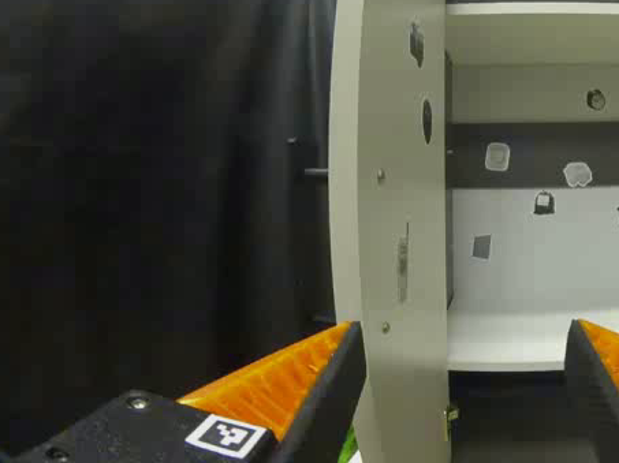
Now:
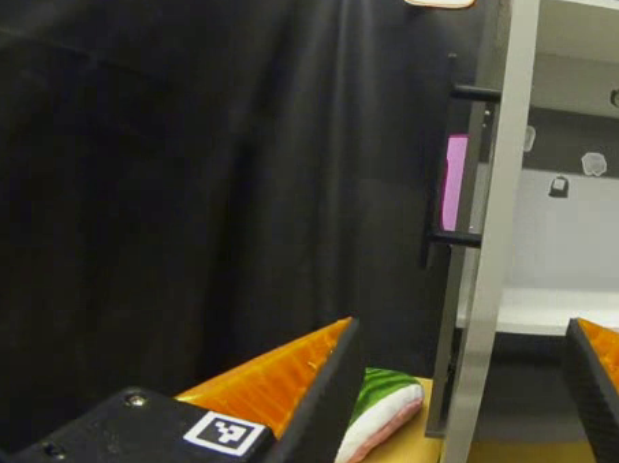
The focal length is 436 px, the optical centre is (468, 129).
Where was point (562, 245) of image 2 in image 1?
[555, 263]
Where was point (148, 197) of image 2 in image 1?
[131, 263]
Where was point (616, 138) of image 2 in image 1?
[600, 143]
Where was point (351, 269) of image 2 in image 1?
hidden
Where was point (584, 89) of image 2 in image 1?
[556, 95]
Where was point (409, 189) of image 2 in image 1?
hidden
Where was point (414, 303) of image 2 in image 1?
hidden
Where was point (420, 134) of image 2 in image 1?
hidden
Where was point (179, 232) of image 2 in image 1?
[169, 291]
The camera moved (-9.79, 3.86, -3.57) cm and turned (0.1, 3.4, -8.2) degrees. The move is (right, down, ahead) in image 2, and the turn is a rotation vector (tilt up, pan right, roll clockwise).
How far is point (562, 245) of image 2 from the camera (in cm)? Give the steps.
Same point in image 1: (555, 263)
Lens distortion: too large to triangulate
Depth ≈ 76.7 cm
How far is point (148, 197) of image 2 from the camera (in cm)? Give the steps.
Same point in image 1: (131, 263)
Lens distortion: too large to triangulate
Depth ≈ 43.8 cm
